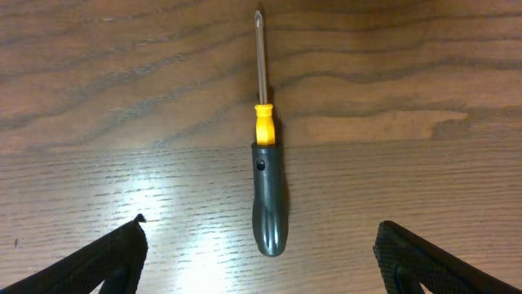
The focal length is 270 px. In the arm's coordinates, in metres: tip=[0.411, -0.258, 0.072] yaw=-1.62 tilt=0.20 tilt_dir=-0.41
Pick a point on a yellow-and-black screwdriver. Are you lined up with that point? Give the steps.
Yellow-and-black screwdriver: pixel (269, 211)
Where the gripper would land: (251, 176)
Error right in the picture ~ 0.011 m
Error up in the picture ~ -0.021 m
Picture right, in the arm's axes = (cos(yaw), sin(yaw)) = (cos(-1.62), sin(-1.62)) = (-0.049, -0.999)
Picture up, in the arm's axes = (-sin(yaw), cos(yaw)) = (0.999, -0.049)
Move = error right * picture right + error up * picture up = 0.011 * (-0.049, -0.999) + (-0.021) * (0.999, -0.049) = (-0.022, -0.010) m
Target = tip + move = (0.411, -0.258) + (-0.022, -0.010) = (0.389, -0.268) m
Distance to move = sqrt((-0.022)**2 + (-0.010)**2) = 0.024 m
Lined up (within 0.02 m)? 0.024 >= 0.02, so no
